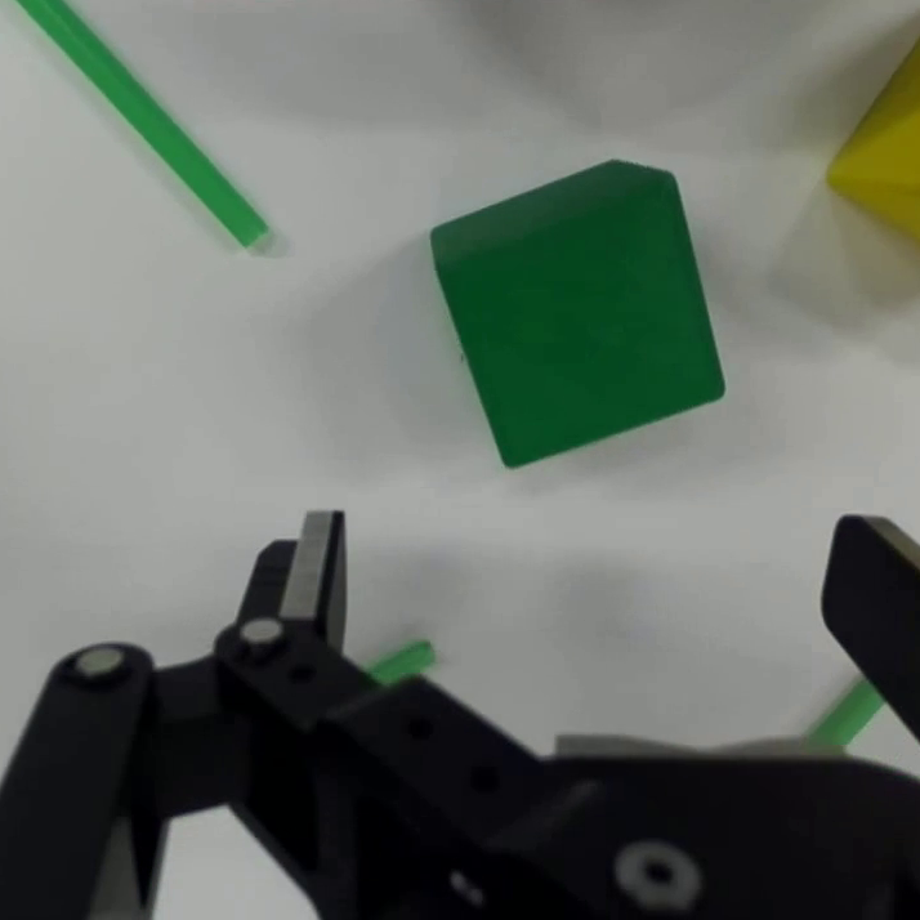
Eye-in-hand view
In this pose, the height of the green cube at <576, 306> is 56 mm.
